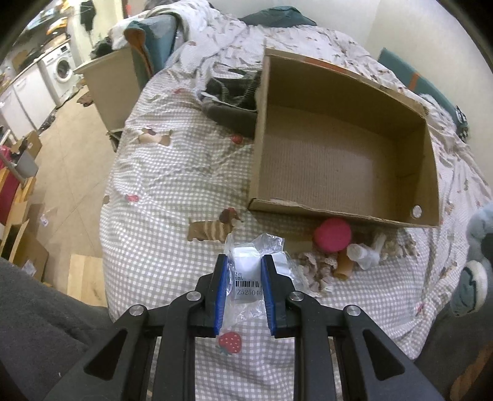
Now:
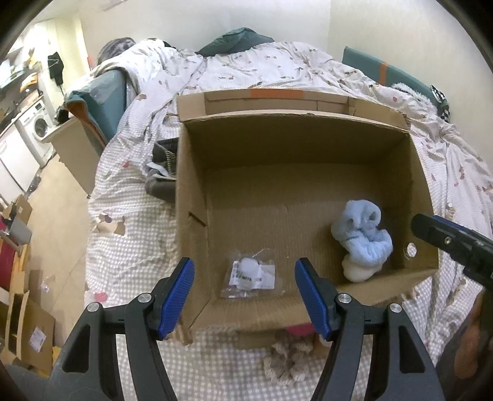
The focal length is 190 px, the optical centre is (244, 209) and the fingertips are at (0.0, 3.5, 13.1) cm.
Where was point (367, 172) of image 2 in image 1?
[389, 145]
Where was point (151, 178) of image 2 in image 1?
[208, 101]
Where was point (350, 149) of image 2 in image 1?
[380, 120]
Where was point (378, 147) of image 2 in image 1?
[401, 125]
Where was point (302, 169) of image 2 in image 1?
[341, 125]
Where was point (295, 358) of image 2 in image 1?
[323, 272]
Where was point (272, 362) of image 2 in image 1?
[305, 271]
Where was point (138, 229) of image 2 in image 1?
[186, 142]
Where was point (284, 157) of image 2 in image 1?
[330, 111]
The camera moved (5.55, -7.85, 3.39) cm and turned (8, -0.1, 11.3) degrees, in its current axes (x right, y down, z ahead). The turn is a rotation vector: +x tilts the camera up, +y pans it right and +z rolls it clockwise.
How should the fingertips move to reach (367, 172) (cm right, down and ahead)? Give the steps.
Match in image 1: (389, 145)
Lens distortion: too large to triangulate
Depth ≈ 25.7 cm
Right of the camera ≈ 20.0 cm
Down from the camera ≈ -6.0 cm
From the fingertips = (right, down, depth) - fingertips = (20.0, -6.0, 25.7) - (0.0, 3.5, 13.1) = (20.0, -9.5, 12.6) cm
Would closing now pinch that exact spot? no
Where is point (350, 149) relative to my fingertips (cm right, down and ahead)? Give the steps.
Match in image 1: (380, 120)
Lens distortion: too large to triangulate
Depth ≈ 22.0 cm
Right of the camera ≈ 14.4 cm
Down from the camera ≈ -8.1 cm
From the fingertips = (right, down, depth) - fingertips = (14.4, -8.1, 22.0) - (0.0, 3.5, 13.1) = (14.4, -11.6, 8.9) cm
Would closing now pinch that exact spot? no
